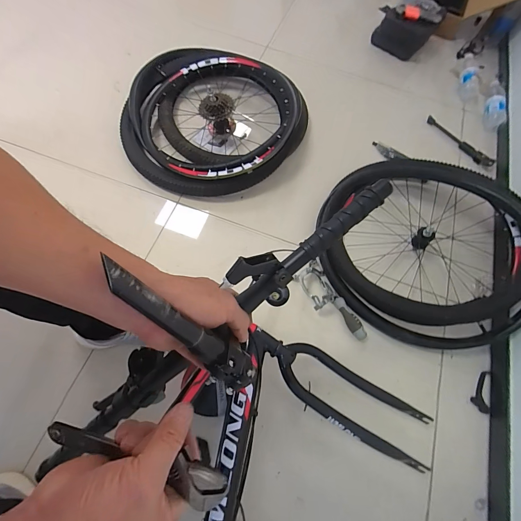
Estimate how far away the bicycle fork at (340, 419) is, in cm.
62.3
